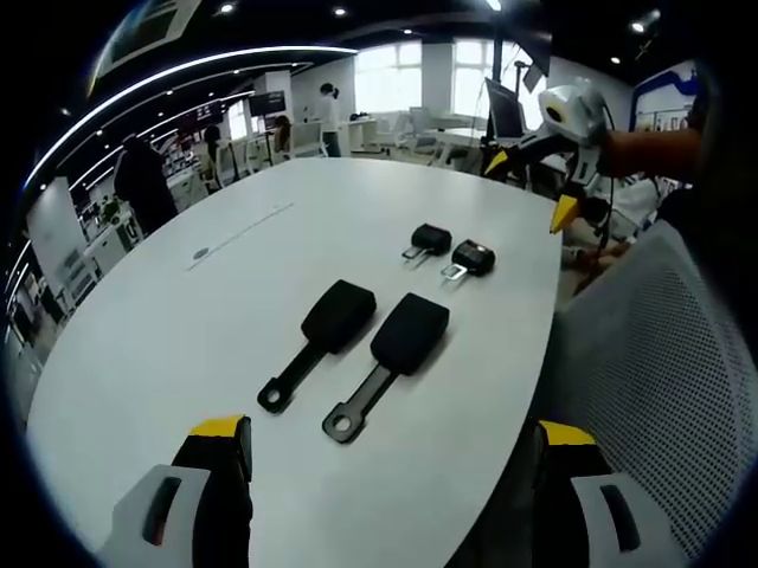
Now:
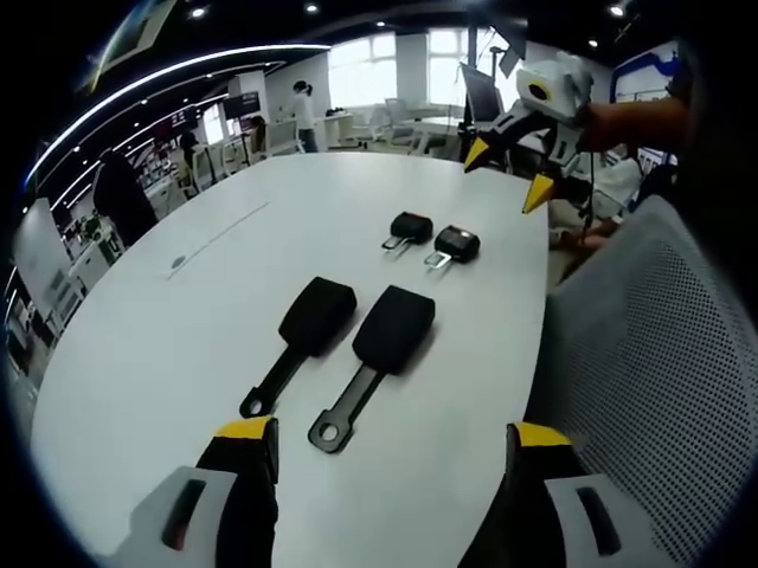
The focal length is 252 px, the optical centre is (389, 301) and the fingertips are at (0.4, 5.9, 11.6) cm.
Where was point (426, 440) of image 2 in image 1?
[434, 438]
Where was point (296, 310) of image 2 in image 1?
[319, 309]
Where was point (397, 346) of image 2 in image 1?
[412, 349]
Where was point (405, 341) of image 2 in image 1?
[419, 345]
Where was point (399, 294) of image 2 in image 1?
[417, 301]
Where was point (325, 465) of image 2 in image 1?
[336, 454]
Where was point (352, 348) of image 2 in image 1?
[369, 348]
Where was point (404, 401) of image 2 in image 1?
[415, 401]
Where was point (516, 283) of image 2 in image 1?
[527, 298]
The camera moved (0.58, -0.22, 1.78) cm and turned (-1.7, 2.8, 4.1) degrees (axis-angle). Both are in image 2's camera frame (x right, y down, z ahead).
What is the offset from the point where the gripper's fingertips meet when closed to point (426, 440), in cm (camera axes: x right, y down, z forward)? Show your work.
Same point in image 1: (434, 438)
Lens distortion: large, but it mostly cancels out here
With the camera's turn undone = (434, 438) rotated by (1.7, -2.8, -4.1) degrees = (430, 424)
Parallax in y = 424 - 440 = -16 px
Pixels from centre = 424 - 301 = 123 px
Depth = (focal length · move down - pixels from centre · move ahead) / parallax = (252 · (-0.22) - 123 · 1.78) / (-16) = (-55.44 - 218.94) / (-16) = -274.38 / (-16) = 17.1 cm
Right of the camera ≈ 2.8 cm
Down from the camera ≈ 10.8 cm
From the fingertips = (right, down, depth) - fingertips = (2.8, 10.8, 17.1) - (0.4, 5.9, 11.6) = (2.4, 4.9, 5.5) cm
Is that point where the fingertips would close? no
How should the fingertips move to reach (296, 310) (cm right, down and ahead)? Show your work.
Same point in image 1: (319, 309)
Lens distortion: too large to triangulate
Depth by eye ≈ 23.0 cm
Right of the camera ≈ -8.9 cm
Down from the camera ≈ 0.9 cm
From the fingertips = (right, down, depth) - fingertips = (-8.9, 0.9, 23.0) - (0.4, 5.9, 11.6) = (-9.3, -5.0, 11.4) cm
Is that point where the fingertips would close? no
